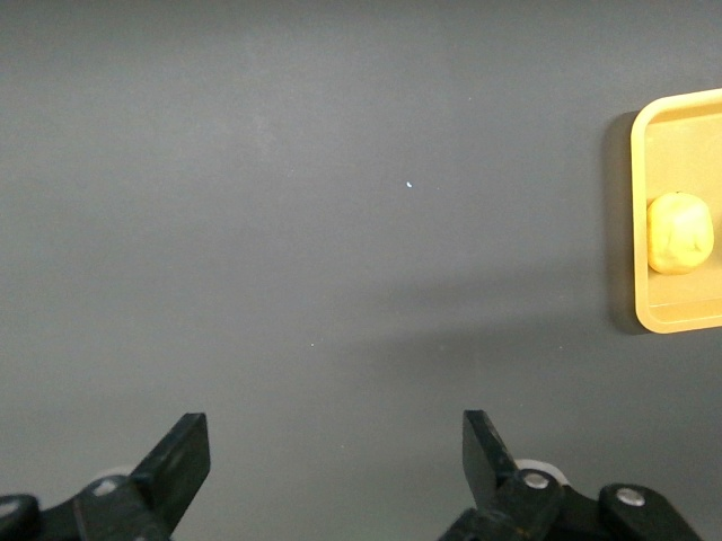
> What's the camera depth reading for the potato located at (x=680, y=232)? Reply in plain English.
Maybe 460 mm.
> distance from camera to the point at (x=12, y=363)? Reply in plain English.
Estimated at 545 mm.
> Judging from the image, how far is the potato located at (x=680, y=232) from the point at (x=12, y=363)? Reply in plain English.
I'd say 798 mm.
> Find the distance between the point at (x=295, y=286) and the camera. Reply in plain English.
It's roughly 523 mm from the lens.
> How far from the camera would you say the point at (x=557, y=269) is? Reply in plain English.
Roughly 517 mm.
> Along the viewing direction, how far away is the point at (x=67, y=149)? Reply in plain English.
I'd say 494 mm.
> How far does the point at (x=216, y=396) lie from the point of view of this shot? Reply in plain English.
Close to 551 mm.
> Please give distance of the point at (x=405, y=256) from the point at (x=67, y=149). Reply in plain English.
Estimated: 406 mm.
